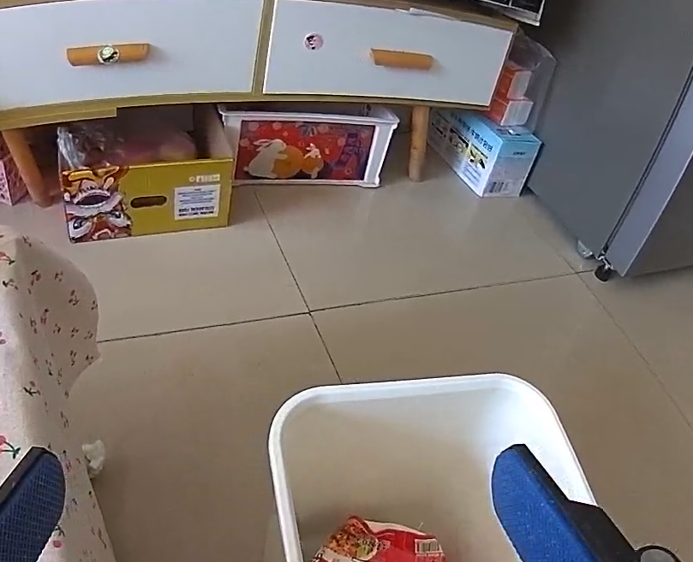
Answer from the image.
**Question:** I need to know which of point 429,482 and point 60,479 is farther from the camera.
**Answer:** Point 429,482

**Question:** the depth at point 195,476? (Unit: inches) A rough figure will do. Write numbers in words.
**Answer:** Twenty-two inches

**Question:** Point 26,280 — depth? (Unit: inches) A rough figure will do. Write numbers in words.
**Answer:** Thirteen inches

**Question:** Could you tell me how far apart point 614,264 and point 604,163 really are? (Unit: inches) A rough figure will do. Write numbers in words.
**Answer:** Eight inches

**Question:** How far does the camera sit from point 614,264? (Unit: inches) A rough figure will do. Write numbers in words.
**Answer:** Thirty-nine inches

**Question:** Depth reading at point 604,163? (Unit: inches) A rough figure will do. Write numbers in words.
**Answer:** Thirty-eight inches

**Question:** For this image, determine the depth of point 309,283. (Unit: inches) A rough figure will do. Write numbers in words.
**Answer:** Thirty-three inches

